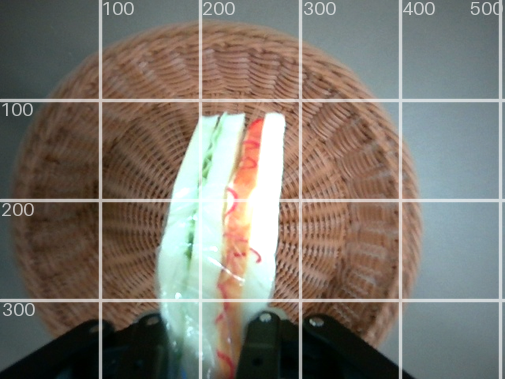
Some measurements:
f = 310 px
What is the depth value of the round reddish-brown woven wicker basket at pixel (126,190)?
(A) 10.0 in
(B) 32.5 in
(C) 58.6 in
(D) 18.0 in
A
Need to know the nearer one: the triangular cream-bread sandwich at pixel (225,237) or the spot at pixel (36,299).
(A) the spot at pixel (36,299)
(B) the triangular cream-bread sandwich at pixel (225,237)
B
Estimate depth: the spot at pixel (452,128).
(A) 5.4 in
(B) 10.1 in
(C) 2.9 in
B
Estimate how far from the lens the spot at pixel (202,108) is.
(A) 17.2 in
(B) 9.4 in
B
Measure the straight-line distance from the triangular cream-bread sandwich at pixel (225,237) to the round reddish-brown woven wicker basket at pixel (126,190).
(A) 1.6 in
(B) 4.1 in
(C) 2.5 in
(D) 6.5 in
D
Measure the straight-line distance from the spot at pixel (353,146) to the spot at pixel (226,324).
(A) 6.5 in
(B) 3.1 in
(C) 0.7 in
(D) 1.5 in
A
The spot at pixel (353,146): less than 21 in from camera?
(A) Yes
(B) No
A
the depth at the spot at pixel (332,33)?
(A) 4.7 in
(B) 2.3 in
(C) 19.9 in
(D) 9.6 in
D
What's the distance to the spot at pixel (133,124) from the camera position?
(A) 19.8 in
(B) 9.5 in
B
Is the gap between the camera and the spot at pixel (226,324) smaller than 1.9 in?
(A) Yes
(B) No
B
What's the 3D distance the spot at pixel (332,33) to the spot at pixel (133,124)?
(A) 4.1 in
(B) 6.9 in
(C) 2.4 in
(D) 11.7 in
B
